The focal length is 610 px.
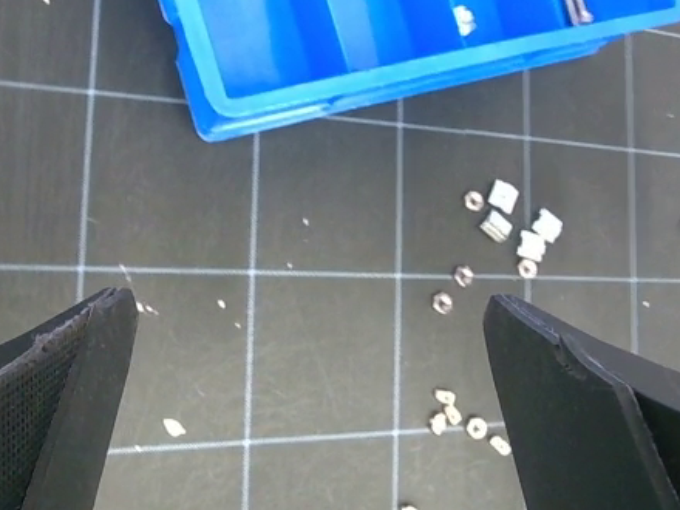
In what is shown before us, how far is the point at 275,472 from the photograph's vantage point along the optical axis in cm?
39.6

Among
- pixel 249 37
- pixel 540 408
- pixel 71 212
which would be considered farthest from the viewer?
pixel 249 37

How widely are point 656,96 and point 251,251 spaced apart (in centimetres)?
37.8

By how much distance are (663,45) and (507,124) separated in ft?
0.606

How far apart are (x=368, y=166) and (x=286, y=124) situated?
2.62 inches

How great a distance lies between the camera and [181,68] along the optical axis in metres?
0.375

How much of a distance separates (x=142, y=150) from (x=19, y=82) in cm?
8.1

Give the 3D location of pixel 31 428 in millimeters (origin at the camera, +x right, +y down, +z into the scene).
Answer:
(-48, 27, 94)

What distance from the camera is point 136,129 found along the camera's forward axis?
1.221 feet

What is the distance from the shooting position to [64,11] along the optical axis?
0.359m

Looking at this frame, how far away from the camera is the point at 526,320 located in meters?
0.123

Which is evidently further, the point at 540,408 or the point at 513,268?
the point at 513,268

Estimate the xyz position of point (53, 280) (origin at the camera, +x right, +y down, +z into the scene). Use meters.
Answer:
(-0.169, 0.015, 0.353)

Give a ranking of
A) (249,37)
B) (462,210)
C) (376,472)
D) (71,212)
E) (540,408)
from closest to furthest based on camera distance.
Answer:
(540,408), (71,212), (249,37), (376,472), (462,210)

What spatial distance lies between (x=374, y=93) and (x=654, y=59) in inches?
11.13

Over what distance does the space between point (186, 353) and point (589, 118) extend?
0.365m

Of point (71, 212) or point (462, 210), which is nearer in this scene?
point (71, 212)

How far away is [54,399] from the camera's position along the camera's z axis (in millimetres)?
103

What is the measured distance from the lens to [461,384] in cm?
44.6

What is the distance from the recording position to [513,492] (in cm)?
45.8

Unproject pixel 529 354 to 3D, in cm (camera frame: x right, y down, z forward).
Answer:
(3.7, 1.9, 12.1)

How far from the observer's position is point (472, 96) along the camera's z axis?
45.7 cm

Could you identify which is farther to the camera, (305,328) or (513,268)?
(513,268)
